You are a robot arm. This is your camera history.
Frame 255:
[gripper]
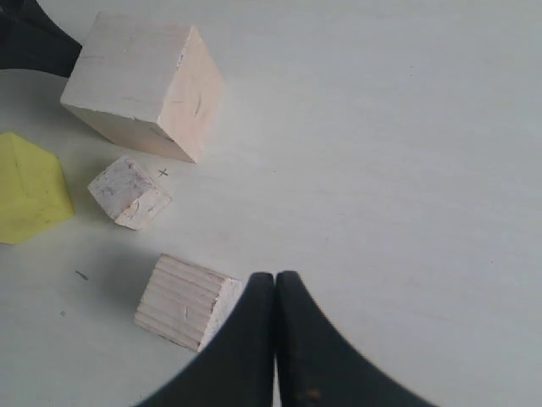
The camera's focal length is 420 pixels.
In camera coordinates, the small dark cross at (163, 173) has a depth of fourteen inches.
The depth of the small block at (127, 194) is twelve inches.
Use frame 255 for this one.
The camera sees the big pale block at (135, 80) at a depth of eleven inches.
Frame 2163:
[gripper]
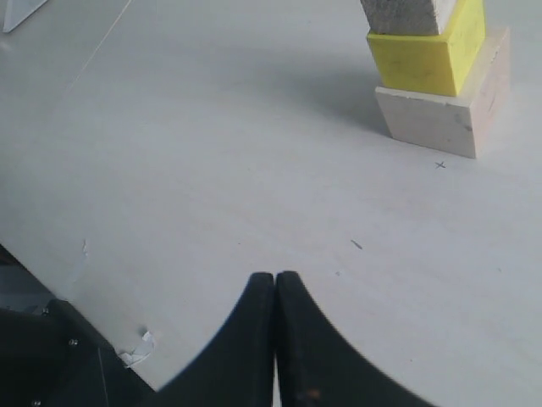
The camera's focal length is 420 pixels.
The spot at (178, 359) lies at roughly seventeen inches from the camera.
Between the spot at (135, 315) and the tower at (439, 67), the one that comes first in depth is the tower at (439, 67).
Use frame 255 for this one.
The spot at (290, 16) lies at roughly fifteen inches from the camera.
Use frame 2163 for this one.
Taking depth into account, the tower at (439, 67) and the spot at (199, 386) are twelve inches apart.
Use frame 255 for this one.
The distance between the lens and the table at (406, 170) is thirteen inches.
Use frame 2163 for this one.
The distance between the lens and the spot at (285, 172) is nineteen inches.
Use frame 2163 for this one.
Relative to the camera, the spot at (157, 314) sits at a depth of eighteen inches.
